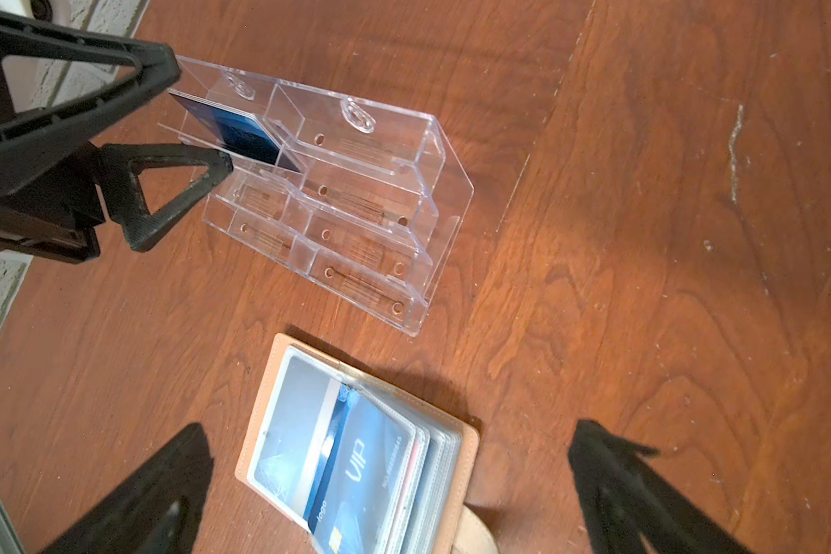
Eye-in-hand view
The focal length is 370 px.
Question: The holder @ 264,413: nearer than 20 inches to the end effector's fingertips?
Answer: Yes.

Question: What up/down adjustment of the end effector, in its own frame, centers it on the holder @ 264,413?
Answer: You'd move 0.147 metres down.

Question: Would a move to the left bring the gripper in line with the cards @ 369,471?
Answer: Yes.

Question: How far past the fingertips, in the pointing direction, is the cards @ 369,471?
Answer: 0.070 metres along the approach axis.

